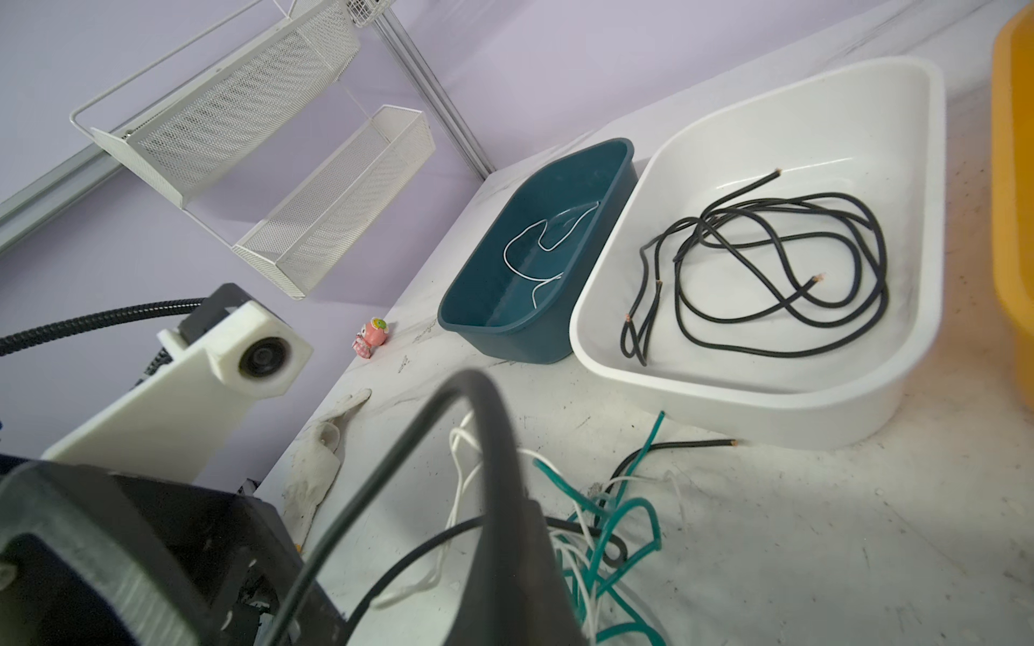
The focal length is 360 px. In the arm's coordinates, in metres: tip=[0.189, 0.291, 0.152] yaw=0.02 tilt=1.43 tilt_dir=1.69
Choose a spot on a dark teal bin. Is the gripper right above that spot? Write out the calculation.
Dark teal bin: at (486, 308)
Where the gripper would land: (690, 643)
Error right in the image: about -0.108 m
Error up in the image: about 0.293 m
Image right, in the arm's axes = (cos(yaw), sin(yaw)) = (cos(0.02), sin(0.02)) = (1.000, 0.020)
Image up, in the arm's axes = (-sin(yaw), cos(yaw)) = (-0.020, 1.000)
Move = error right * image right + error up * image up = -0.108 * (1.000, 0.020) + 0.293 * (-0.020, 1.000) = (-0.114, 0.291) m
Goal = tip + move = (0.189, 0.291) + (-0.114, 0.291) = (0.075, 0.582) m
Length of the move = sqrt((-0.114)^2 + 0.291^2) = 0.313 m
Lined up (within 0.02 m)? 0.313 >= 0.02, so no
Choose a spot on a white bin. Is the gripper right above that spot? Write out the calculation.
White bin: at (849, 128)
Where the gripper would land: (690, 643)
Error right in the image: about 0.218 m
Error up in the image: about 0.226 m
Image right, in the arm's axes = (cos(yaw), sin(yaw)) = (cos(0.02), sin(0.02)) = (1.000, 0.020)
Image up, in the arm's axes = (-sin(yaw), cos(yaw)) = (-0.020, 1.000)
Move = error right * image right + error up * image up = 0.218 * (1.000, 0.020) + 0.226 * (-0.020, 1.000) = (0.213, 0.230) m
Goal = tip + move = (0.189, 0.291) + (0.213, 0.230) = (0.402, 0.521) m
Length of the move = sqrt(0.213^2 + 0.230^2) = 0.313 m
Lined up (within 0.02 m)? 0.313 >= 0.02, so no
